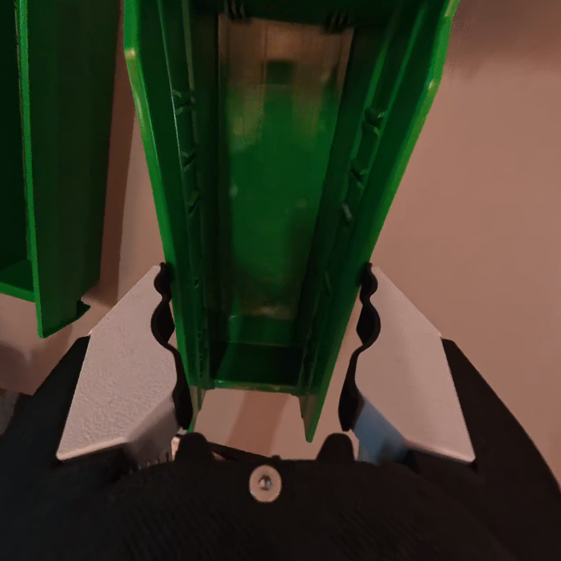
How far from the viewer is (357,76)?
0.482 feet

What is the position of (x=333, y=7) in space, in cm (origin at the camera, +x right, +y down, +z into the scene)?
(2.3, -12.2, 13.1)

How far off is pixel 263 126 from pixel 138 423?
16.9 centimetres

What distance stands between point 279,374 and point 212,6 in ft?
0.77

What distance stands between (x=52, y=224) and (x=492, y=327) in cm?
44.3

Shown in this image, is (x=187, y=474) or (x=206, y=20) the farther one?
(x=206, y=20)

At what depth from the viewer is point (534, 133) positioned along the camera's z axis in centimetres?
25.5

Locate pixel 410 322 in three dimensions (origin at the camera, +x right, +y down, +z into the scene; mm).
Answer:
(42, 14, 94)

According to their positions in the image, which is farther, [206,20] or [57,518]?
[206,20]

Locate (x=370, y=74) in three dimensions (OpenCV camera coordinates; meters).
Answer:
(0.040, -0.093, 0.133)

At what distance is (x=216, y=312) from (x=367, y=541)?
0.629 feet

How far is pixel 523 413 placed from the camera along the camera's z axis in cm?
38.9

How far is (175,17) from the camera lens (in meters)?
0.11

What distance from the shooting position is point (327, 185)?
7.17 inches

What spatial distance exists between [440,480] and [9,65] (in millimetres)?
368

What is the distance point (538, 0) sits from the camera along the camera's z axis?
8.67 inches

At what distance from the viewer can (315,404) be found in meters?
0.19

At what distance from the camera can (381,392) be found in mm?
71

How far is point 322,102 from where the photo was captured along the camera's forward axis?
167mm

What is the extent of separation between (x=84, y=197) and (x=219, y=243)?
13.7 centimetres

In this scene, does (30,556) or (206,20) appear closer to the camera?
(30,556)
